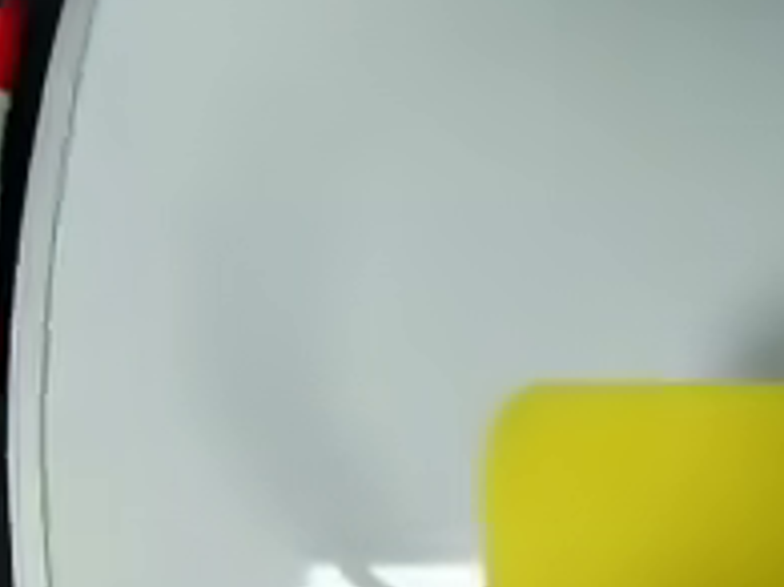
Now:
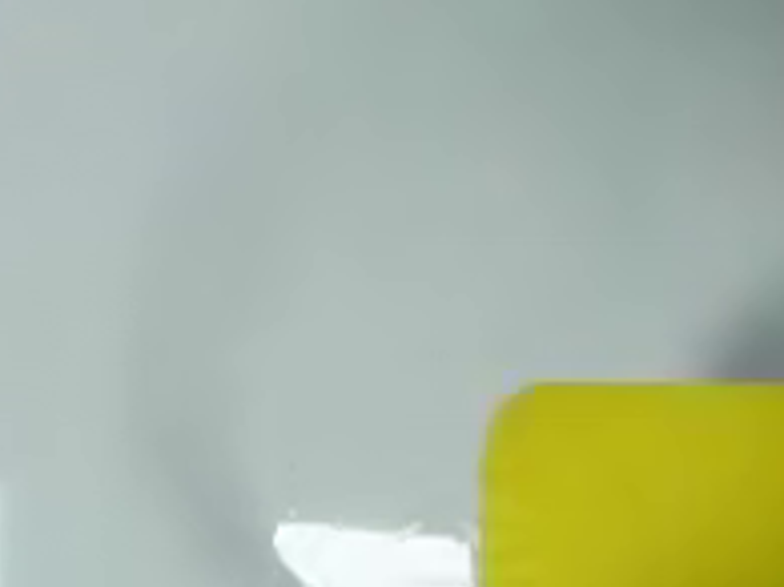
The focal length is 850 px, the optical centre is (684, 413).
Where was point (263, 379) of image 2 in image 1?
[541, 100]
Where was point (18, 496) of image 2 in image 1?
[221, 275]
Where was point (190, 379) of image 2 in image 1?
[455, 113]
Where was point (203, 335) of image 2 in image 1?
[467, 73]
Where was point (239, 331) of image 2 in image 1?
[509, 64]
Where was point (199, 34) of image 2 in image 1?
out of view
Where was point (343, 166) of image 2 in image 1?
out of view
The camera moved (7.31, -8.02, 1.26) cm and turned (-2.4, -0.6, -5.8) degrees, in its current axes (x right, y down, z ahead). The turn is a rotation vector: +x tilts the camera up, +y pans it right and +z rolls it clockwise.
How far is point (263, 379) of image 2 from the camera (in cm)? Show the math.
Same point in image 1: (541, 100)
Lens distortion: too large to triangulate
Depth ≈ 18.1 cm
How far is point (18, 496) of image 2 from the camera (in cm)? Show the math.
Same point in image 1: (221, 275)
Lens distortion: too large to triangulate
Depth ≈ 18.5 cm
